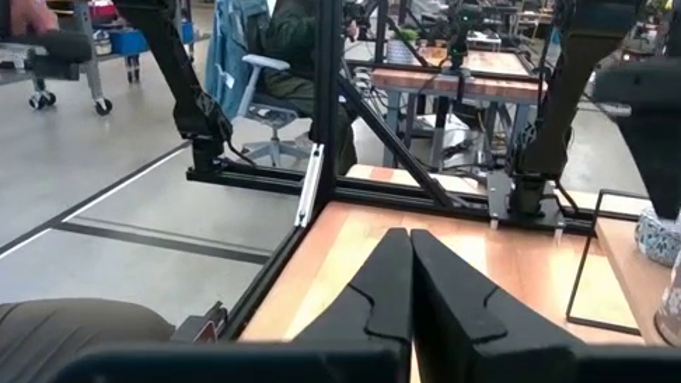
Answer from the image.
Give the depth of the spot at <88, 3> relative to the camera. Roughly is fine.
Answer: Relative to the camera, the spot at <88, 3> sits at a depth of 373 cm.
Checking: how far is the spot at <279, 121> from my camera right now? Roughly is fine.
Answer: From where the picture was taken, the spot at <279, 121> is about 222 cm away.
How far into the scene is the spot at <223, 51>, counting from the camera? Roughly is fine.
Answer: From the viewpoint of this photo, the spot at <223, 51> is 211 cm away.
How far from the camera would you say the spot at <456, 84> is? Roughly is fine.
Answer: The spot at <456, 84> appears at a camera distance of 192 cm.
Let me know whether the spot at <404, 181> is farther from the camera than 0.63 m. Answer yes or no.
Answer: yes
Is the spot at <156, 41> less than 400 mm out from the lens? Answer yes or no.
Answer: no
